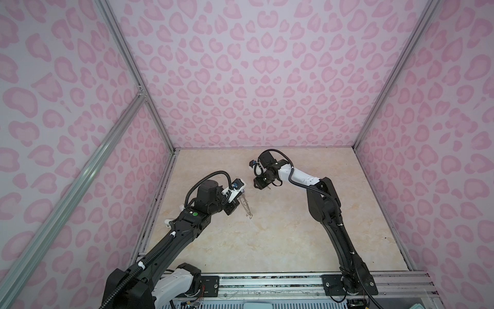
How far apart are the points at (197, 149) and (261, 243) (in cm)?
72.0
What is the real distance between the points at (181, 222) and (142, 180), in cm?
55.0
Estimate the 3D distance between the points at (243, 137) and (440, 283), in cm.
110.4
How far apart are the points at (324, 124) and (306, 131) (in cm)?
11.0
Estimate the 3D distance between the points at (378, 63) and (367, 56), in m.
0.067
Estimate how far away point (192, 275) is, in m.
0.641
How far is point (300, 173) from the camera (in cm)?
72.0
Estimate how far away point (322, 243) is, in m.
0.859
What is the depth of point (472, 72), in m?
0.616
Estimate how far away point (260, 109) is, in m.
1.060
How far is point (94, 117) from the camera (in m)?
0.686
